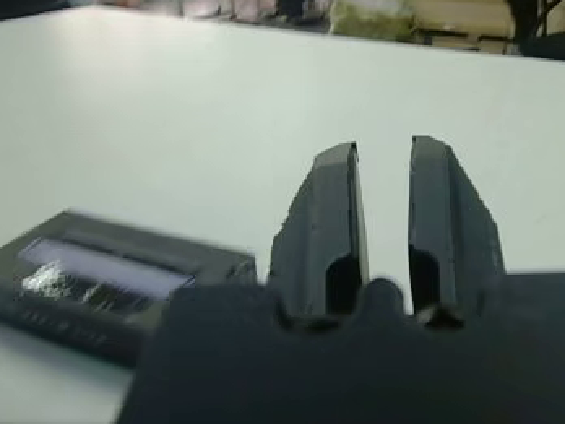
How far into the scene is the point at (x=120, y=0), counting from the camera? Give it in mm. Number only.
4092
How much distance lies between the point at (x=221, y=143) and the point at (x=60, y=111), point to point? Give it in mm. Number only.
181
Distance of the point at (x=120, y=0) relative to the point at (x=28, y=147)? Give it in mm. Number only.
4162
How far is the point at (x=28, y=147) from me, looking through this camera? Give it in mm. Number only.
419
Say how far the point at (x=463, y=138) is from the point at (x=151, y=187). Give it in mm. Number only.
238
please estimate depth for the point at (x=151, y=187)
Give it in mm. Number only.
343
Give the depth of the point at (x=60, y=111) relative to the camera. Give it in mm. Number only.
491
